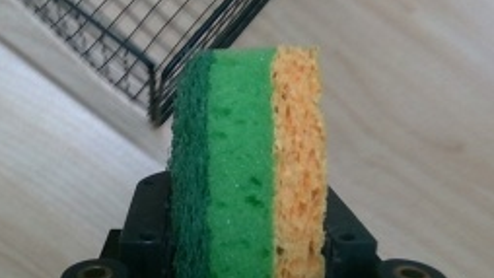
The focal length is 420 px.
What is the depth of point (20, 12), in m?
0.244
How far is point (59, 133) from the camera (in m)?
0.236
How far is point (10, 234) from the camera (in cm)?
22.4
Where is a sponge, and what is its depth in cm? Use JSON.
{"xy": [247, 164], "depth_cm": 7.0}
